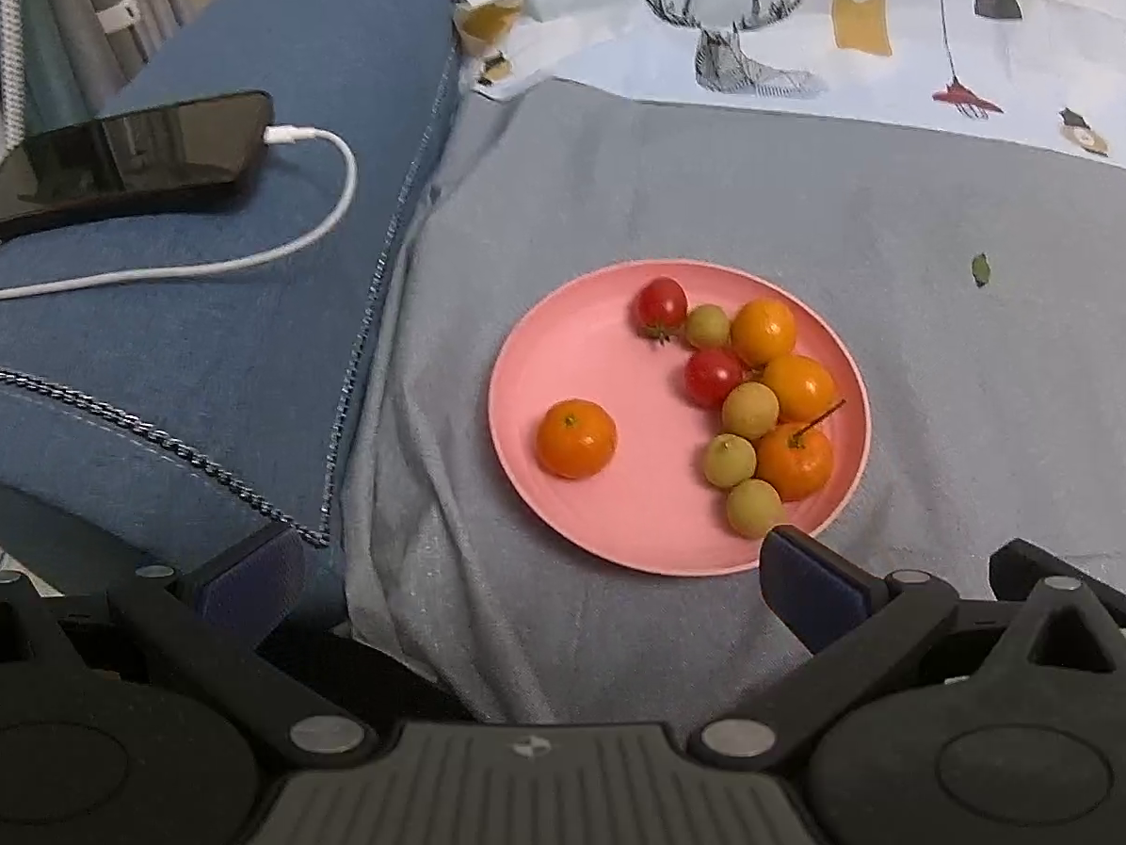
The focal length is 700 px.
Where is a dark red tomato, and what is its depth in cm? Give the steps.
Pixel: (715, 371)
Edges: (690, 397), (731, 352)
Apparent size = sqrt((731 - 690)^2 + (397 - 352)^2) = 61 px
Physical size ≈ 3.3 cm
Depth = focal length * physical size / apparent size = 700 * 3.3 / 61 = 37.9 cm
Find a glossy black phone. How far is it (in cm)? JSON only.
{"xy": [186, 154], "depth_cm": 27.6}
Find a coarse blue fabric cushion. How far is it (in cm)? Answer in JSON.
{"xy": [228, 383], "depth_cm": 25.3}
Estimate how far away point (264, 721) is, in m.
0.060
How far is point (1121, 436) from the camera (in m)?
0.326
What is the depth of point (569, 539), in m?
0.305
